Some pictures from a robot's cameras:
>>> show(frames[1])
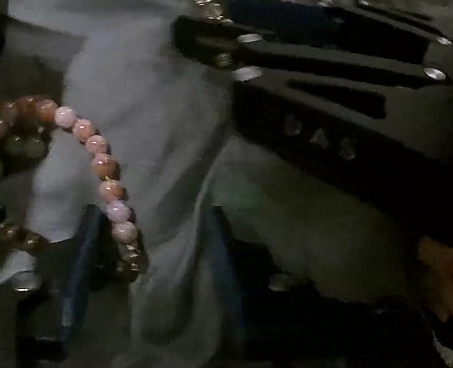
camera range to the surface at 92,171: 11 cm
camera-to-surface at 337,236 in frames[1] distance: 14 cm
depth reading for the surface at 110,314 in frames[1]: 10 cm
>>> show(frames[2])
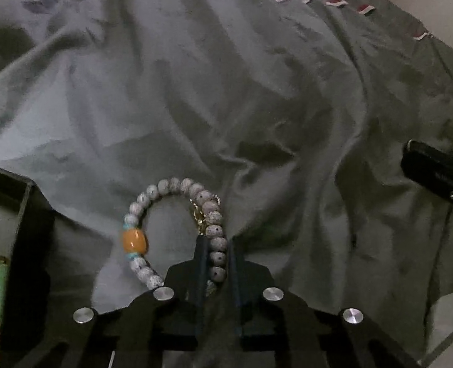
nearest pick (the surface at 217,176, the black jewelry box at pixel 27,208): the black jewelry box at pixel 27,208
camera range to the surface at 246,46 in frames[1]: 10 cm
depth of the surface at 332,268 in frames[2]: 13 cm
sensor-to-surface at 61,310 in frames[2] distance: 11 cm
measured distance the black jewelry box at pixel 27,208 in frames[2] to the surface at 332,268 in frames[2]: 15 cm
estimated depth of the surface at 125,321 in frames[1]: 10 cm
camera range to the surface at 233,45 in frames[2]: 19 cm
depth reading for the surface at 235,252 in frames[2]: 11 cm
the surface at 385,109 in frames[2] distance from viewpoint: 25 cm
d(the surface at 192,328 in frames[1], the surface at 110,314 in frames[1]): 3 cm
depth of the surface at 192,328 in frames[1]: 11 cm
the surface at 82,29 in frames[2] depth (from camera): 17 cm
